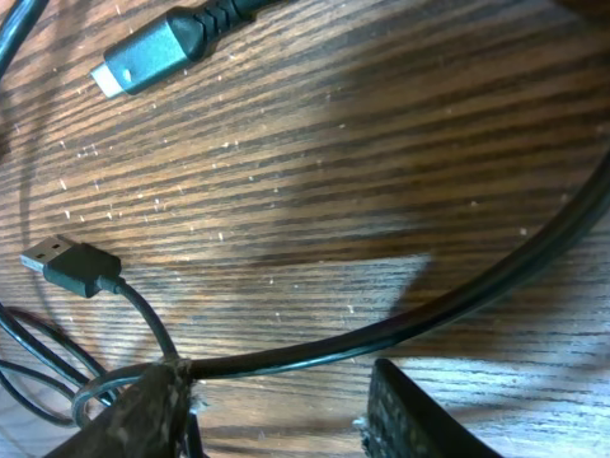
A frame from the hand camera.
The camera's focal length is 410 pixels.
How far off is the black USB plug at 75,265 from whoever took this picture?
Looks like 130 millimetres.
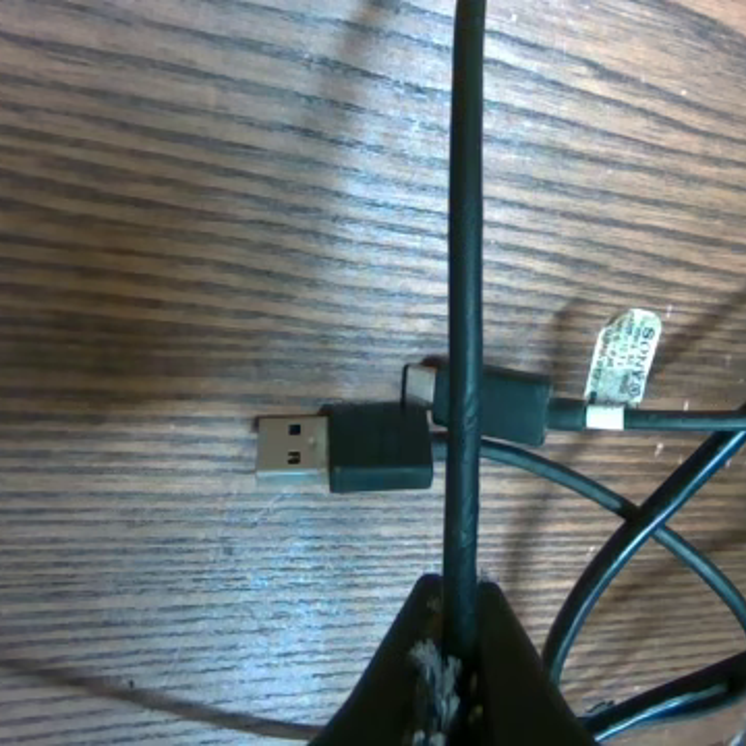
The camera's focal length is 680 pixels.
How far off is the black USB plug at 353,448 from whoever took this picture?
Looks like 116 millimetres.
